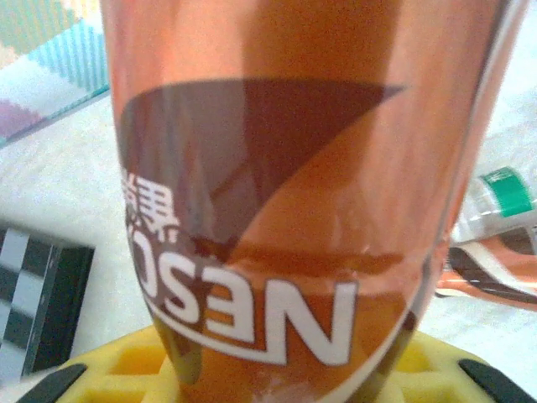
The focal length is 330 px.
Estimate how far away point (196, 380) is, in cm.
5.8
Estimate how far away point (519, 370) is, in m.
0.234
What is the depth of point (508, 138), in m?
0.256
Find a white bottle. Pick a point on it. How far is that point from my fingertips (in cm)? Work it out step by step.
Where the fingertips would meet: pixel (269, 327), depth ≈ 9.3 cm
White bottle: pixel (500, 201), depth ≈ 21.5 cm
Forward = object depth − fingertip depth = 21.5 − 9.3 = 12.2 cm
Right of the fingertips ≈ 15.4 cm
Down from the fingertips ≈ -3.6 cm
Straight-line distance = √(forward² + right² + down²) = √(12.2² + 15.4² + (-3.6)²) = 20.0 cm
